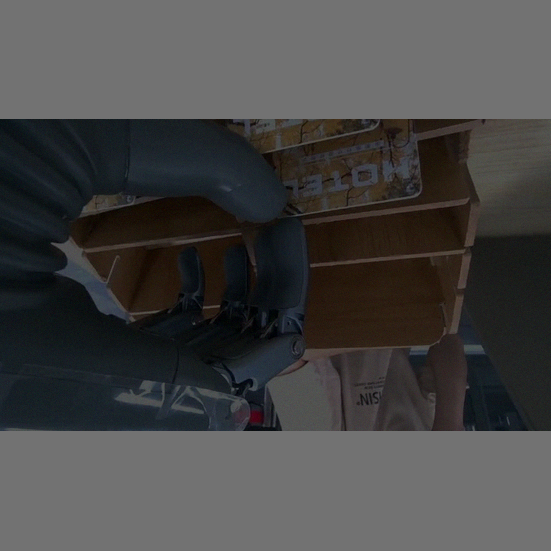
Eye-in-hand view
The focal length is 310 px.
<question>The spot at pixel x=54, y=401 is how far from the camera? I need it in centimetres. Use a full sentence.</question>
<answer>The spot at pixel x=54, y=401 is at a depth of 6.3 centimetres.</answer>
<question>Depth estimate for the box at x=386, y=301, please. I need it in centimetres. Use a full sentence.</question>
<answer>The box at x=386, y=301 lies at roughly 19.4 centimetres from the camera.</answer>
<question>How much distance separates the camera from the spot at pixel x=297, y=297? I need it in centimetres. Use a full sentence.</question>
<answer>From where the picture was taken, the spot at pixel x=297, y=297 is about 13.0 centimetres away.</answer>
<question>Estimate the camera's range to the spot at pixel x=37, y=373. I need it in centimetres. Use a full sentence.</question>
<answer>The depth of the spot at pixel x=37, y=373 is 6.0 centimetres.</answer>
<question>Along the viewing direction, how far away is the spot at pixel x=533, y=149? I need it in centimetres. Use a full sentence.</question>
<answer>The camera sees the spot at pixel x=533, y=149 at a depth of 23.8 centimetres.</answer>
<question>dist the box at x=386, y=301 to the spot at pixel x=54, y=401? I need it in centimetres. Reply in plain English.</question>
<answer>Straight-line distance, the box at x=386, y=301 to the spot at pixel x=54, y=401: 17.5 centimetres.</answer>
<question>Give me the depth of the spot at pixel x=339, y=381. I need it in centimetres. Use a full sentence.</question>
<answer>The depth at the spot at pixel x=339, y=381 is 57.5 centimetres.</answer>
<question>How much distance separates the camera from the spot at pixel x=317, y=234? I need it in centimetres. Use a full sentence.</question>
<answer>The camera is separated from the spot at pixel x=317, y=234 by 16.9 centimetres.</answer>
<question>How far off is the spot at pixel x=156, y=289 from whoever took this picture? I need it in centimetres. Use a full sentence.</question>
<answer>The range from the camera to the spot at pixel x=156, y=289 is 22.1 centimetres.</answer>
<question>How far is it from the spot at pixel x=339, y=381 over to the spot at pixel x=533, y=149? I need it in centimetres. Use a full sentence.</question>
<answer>The spot at pixel x=339, y=381 and the spot at pixel x=533, y=149 are 45.6 centimetres apart.</answer>
